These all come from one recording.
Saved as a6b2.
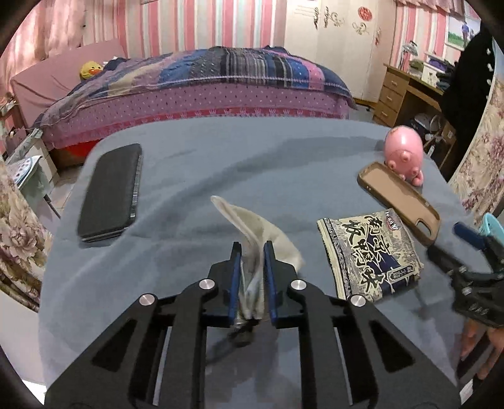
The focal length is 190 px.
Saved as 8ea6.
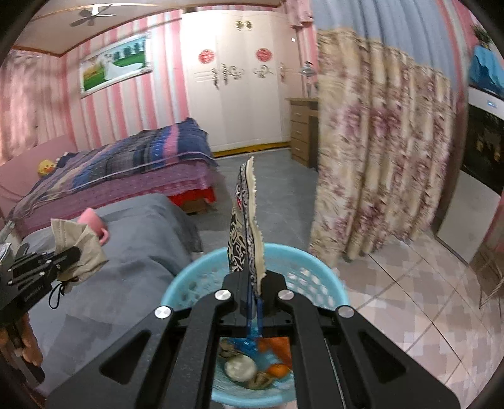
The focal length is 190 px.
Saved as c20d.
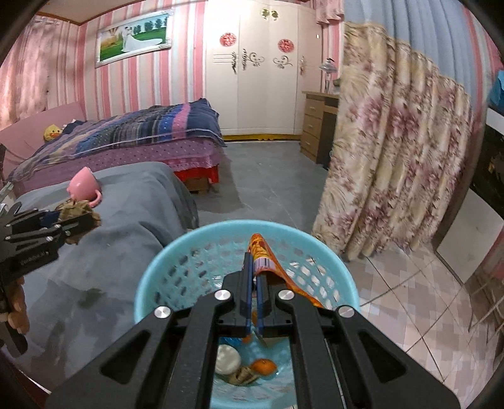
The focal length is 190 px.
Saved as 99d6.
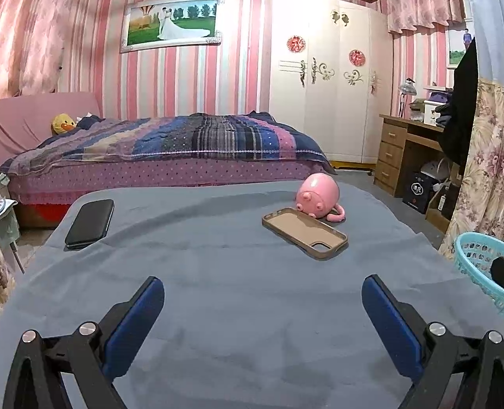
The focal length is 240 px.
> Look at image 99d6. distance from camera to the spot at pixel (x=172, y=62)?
about 258.2 cm
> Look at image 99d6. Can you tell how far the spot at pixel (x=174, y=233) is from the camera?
about 39.1 cm
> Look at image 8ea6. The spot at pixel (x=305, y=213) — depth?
about 128.4 cm
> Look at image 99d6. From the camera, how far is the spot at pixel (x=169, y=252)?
about 34.5 cm
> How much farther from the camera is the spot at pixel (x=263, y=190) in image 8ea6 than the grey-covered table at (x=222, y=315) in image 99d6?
137.4 cm
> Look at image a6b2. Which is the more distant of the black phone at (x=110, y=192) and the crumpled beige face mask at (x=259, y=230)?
the black phone
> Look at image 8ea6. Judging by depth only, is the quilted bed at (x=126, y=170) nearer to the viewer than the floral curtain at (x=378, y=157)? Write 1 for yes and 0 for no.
0
